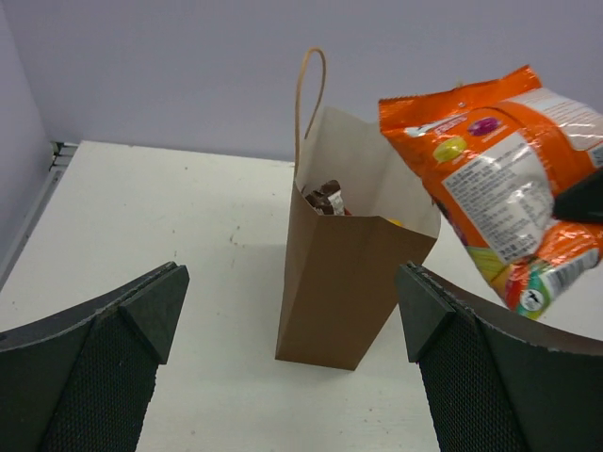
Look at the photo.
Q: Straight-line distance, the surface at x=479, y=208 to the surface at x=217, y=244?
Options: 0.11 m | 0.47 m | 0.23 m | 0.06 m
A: 0.47 m
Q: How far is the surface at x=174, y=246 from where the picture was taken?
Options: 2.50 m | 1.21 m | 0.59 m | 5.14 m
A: 0.59 m
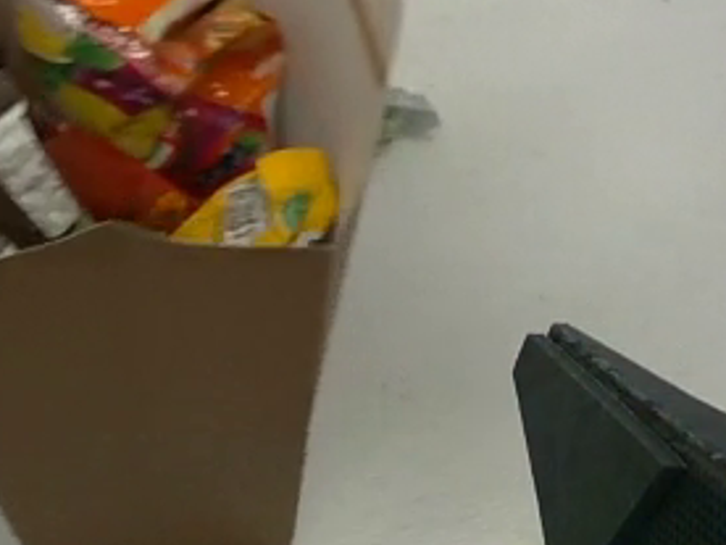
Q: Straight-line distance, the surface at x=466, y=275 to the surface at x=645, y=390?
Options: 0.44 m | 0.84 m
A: 0.44 m
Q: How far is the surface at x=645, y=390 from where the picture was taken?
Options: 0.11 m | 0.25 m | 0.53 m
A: 0.11 m
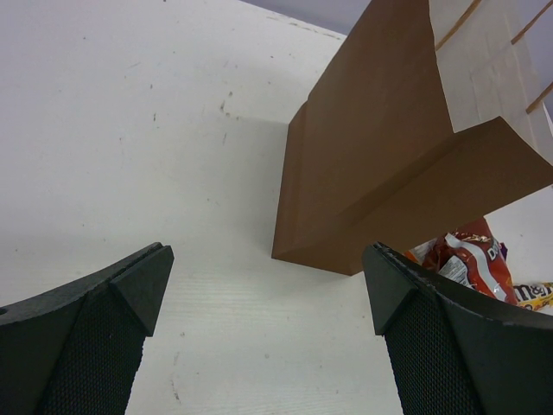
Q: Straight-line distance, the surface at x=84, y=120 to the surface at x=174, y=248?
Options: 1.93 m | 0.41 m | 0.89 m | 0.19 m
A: 0.19 m
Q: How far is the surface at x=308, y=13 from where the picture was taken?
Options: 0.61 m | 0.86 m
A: 0.61 m
